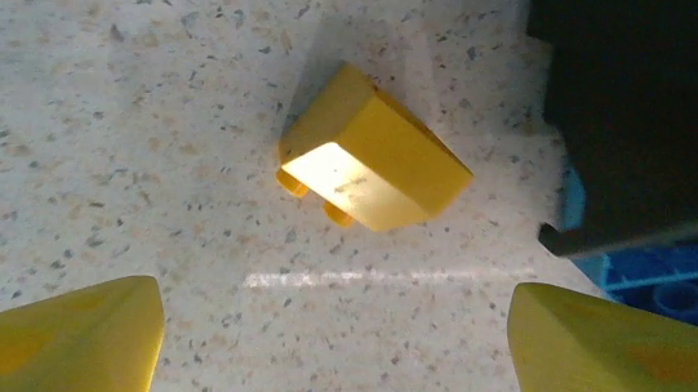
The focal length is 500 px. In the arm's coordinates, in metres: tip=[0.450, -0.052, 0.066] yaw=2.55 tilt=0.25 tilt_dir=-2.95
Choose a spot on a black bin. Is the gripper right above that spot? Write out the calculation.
Black bin: at (650, 98)
Going straight down, the gripper lands at: (303, 194)
Gap right in the picture ≈ 0.063 m
Gap up in the picture ≈ 0.036 m
Picture right, in the arm's axes = (cos(yaw), sin(yaw)) = (cos(2.55), sin(2.55)) = (-0.830, 0.558)
Picture up, in the arm's axes = (-sin(yaw), cos(yaw)) = (-0.558, -0.830)
Move = gap right × picture right + gap up × picture up = 0.063 × (-0.830, 0.558) + 0.036 × (-0.558, -0.830) = (-0.072, 0.005) m
New position = tip + move = (0.450, -0.052) + (-0.072, 0.005) = (0.378, -0.047) m
Length of the move = √((-0.072)² + 0.005²) = 0.072 m
Lined up (within 0.02 m)? 0.072 ≥ 0.02, so no
